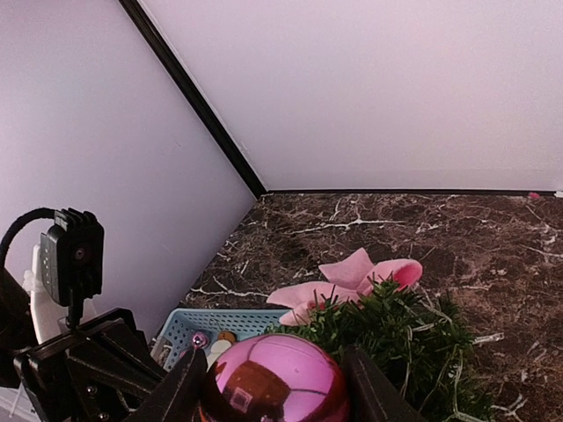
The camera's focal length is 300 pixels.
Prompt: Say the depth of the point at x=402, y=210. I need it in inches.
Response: 22.2 in from the camera.

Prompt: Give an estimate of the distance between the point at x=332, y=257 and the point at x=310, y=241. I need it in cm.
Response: About 8.2 cm apart.

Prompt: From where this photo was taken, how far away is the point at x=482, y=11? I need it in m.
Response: Maybe 0.294 m.

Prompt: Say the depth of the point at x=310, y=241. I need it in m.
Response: The depth is 0.641 m.

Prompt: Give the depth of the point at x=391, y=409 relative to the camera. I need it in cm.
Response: Around 6.1 cm.

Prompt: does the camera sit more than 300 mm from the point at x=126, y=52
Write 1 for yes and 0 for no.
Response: 1

